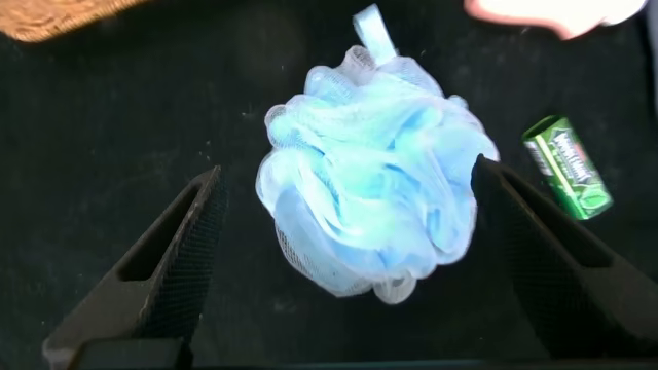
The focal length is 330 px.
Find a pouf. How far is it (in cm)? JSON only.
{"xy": [370, 195], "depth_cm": 16.0}
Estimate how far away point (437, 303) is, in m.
0.27
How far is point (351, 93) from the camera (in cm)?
16.7
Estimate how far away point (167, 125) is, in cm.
24.3
